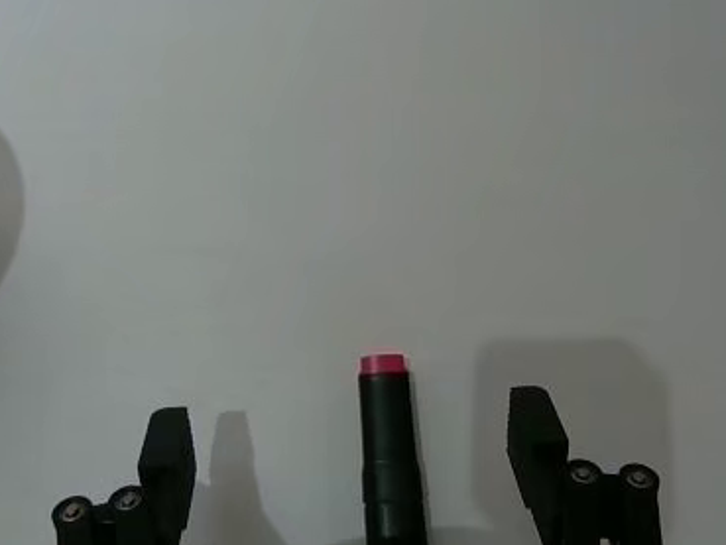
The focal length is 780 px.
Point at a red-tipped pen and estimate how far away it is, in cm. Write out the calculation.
Location: (380, 469)
Edge pixels: (362, 472), (421, 468)
Span in pixels = √((421 - 362)² + (472 - 468)²) = 59 px
Actual span ≈ 1.5 cm
Distance = focal length × actual span / span in pixels = 780 × 1.5 / 59 = 19.8 cm
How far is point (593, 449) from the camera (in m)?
0.219
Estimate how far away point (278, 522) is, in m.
0.213
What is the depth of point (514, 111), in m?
0.253
